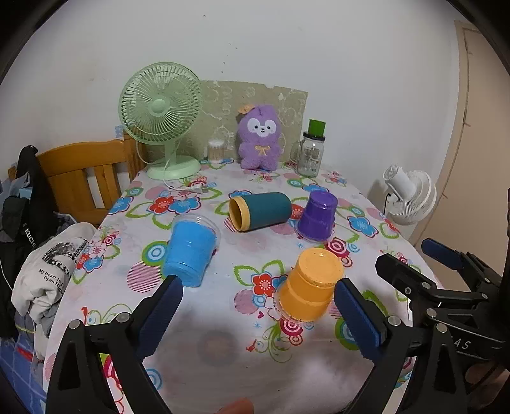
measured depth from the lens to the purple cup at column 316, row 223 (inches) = 13.0
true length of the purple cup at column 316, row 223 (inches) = 3.6
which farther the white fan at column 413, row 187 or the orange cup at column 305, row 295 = white fan
